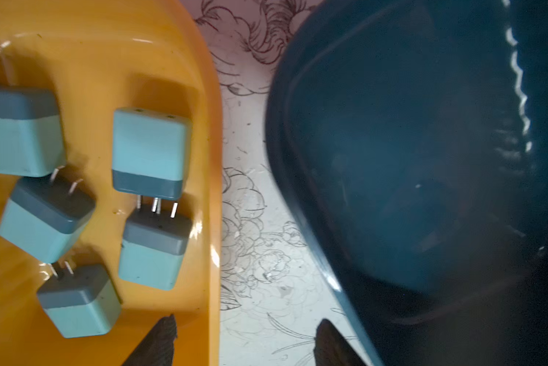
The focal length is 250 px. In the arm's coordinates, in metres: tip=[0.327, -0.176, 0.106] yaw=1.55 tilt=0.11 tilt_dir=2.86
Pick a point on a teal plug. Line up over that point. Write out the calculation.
Teal plug: pixel (79, 299)
Going straight down, the gripper lands at: (245, 217)
Offset right in the image: about -0.120 m
Offset up in the image: about -0.048 m
Image right, in the arm's axes = (cos(yaw), sin(yaw)) = (cos(1.55), sin(1.55)) = (0.021, 1.000)
Image up, in the arm's axes = (-sin(yaw), cos(yaw)) = (-1.000, 0.021)
Move = offset right * image right + offset up * image up = -0.120 * (0.021, 1.000) + (-0.048) * (-1.000, 0.021) = (0.045, -0.121) m
Target = tip + move = (0.327, -0.176) + (0.045, -0.121) = (0.372, -0.297) m
Length of the move = sqrt(0.045^2 + (-0.121)^2) = 0.129 m
Already lined up (within 0.02 m)? 0.129 >= 0.02, so no
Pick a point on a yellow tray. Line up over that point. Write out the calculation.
Yellow tray: pixel (103, 39)
Going straight down, the gripper lands at: (245, 217)
Offset right in the image: about -0.082 m
Offset up in the image: about 0.109 m
Image right, in the arm's axes = (cos(yaw), sin(yaw)) = (cos(1.55), sin(1.55)) = (0.021, 1.000)
Image up, in the arm's axes = (-sin(yaw), cos(yaw)) = (-1.000, 0.021)
Move = offset right * image right + offset up * image up = -0.082 * (0.021, 1.000) + 0.109 * (-1.000, 0.021) = (-0.111, -0.080) m
Target = tip + move = (0.327, -0.176) + (-0.111, -0.080) = (0.216, -0.256) m
Length of the move = sqrt((-0.111)^2 + (-0.080)^2) = 0.137 m
Already lined up (within 0.02 m)? 0.137 >= 0.02, so no
